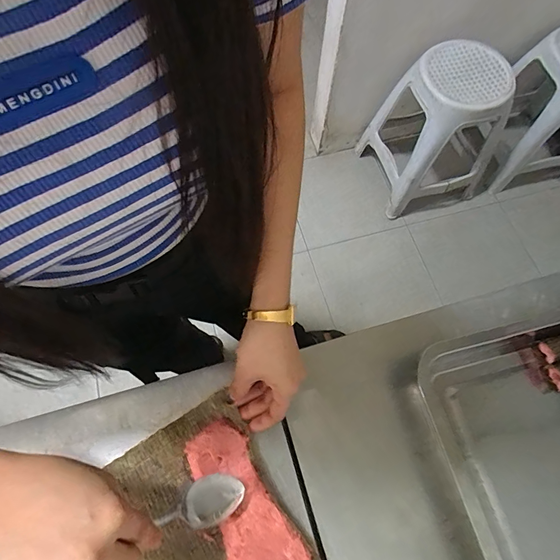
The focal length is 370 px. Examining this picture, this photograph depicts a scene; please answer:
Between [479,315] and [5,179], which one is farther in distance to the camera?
[479,315]

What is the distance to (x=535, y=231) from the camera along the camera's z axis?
1.40 m

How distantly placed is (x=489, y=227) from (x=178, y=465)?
1.42 metres

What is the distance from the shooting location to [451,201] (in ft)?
4.72

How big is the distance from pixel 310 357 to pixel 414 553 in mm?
219

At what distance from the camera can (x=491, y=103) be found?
3.278 ft

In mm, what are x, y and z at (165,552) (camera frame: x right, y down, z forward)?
(-111, 262, 356)

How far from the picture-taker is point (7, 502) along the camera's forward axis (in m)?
0.23

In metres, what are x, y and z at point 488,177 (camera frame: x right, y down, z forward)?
(0.791, -0.388, 1.405)

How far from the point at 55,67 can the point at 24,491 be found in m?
0.24

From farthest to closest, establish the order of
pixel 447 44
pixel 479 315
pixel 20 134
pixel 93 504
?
pixel 447 44
pixel 479 315
pixel 93 504
pixel 20 134

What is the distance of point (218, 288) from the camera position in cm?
91.1

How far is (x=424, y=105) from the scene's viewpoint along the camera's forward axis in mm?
1087

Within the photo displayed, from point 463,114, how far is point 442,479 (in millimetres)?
959

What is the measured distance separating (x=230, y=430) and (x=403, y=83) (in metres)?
1.24

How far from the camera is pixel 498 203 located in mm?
1410

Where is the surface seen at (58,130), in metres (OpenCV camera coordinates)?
(-0.096, -0.065, 0.161)

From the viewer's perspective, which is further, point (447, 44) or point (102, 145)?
point (447, 44)

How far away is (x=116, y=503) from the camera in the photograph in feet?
0.80

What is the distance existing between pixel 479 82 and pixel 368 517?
1.12 m

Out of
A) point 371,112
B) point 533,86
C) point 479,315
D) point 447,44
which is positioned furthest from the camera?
point 533,86

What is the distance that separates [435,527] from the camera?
0.39 meters

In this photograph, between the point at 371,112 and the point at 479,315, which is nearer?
the point at 479,315
